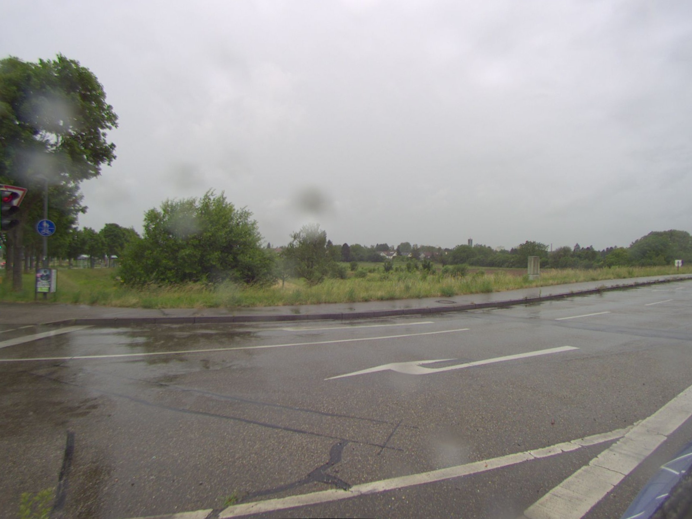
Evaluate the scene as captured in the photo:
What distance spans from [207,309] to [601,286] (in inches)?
718

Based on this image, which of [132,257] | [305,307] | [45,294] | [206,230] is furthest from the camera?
[132,257]

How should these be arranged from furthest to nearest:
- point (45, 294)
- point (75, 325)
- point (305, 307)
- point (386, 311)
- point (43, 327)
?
point (45, 294)
point (305, 307)
point (386, 311)
point (75, 325)
point (43, 327)

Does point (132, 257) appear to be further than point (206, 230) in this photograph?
Yes

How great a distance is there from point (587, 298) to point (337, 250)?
34293mm

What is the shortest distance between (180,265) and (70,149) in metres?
6.73

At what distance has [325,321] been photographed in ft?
37.2

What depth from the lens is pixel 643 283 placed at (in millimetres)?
24531

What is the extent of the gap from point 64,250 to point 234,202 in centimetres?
6853

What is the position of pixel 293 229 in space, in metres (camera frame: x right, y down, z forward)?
(-6.05, -3.26, 48.42)

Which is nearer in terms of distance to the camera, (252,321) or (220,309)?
(252,321)

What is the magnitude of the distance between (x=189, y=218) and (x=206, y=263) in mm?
2395

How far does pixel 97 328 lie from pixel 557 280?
20959mm

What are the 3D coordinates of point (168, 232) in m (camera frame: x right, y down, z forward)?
(-9.11, -1.35, 21.58)

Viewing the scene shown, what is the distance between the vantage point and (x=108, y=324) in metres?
10.8

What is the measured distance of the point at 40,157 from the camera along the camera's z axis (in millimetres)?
16220

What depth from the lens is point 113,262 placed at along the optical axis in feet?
71.9

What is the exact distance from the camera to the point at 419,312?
13.0 metres

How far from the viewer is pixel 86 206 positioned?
20819 millimetres

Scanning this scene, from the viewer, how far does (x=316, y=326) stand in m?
10.1

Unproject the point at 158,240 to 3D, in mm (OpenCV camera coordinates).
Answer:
(-9892, -947, 22224)

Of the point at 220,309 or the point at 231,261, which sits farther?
the point at 231,261

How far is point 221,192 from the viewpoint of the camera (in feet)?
84.3
